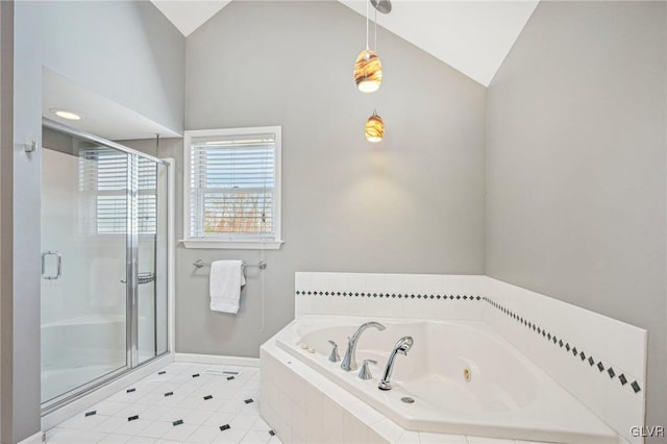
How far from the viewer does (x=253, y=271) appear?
2939 mm

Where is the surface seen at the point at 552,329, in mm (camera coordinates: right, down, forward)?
(1069, 525, 1604)

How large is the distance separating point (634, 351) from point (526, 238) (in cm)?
90

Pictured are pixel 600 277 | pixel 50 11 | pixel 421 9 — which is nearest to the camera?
pixel 600 277

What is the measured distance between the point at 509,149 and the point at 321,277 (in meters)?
1.71

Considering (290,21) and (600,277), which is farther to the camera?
(290,21)

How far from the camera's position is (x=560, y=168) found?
158 cm

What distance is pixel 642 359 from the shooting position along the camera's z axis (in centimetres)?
107

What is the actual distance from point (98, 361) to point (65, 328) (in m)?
0.36

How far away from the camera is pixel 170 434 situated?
1909mm

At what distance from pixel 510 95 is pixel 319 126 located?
1.45 m

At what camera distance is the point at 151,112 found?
2609mm

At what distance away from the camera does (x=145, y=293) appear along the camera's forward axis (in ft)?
9.49

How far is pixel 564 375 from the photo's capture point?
1.49m

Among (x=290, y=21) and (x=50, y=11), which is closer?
(x=50, y=11)

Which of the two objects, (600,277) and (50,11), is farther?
(50,11)

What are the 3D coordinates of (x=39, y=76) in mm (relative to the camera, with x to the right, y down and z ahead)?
(-1582, -781, 1771)

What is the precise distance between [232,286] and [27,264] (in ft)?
4.53

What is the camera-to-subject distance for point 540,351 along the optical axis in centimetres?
171

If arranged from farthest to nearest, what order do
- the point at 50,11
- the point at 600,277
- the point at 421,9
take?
the point at 421,9 → the point at 50,11 → the point at 600,277

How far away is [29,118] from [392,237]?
2418 millimetres

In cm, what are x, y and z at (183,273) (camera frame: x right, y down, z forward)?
(-138, 48, 305)

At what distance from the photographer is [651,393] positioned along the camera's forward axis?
40.8 inches
